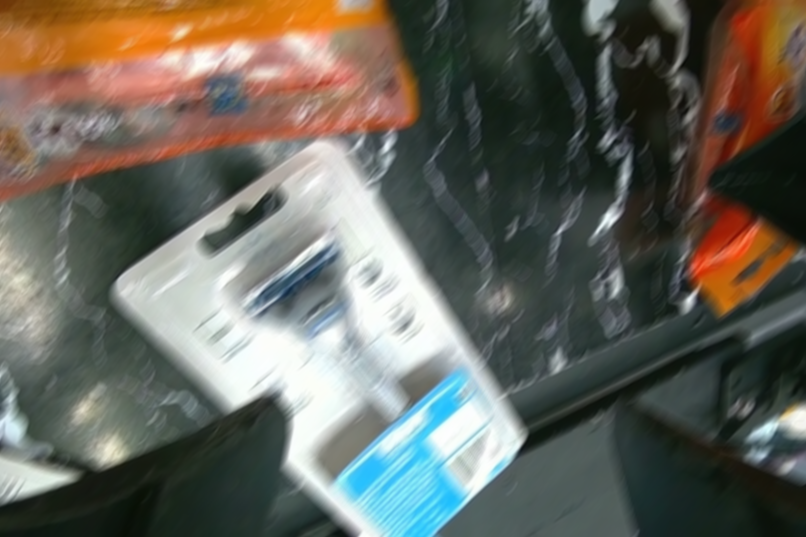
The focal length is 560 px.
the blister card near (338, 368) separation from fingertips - 119 millimetres
